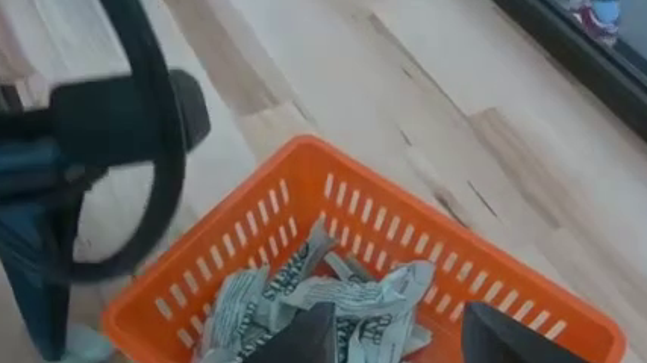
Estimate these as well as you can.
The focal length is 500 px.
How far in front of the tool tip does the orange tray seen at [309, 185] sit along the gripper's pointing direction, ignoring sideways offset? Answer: Approximately 122mm
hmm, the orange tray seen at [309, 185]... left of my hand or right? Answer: Left
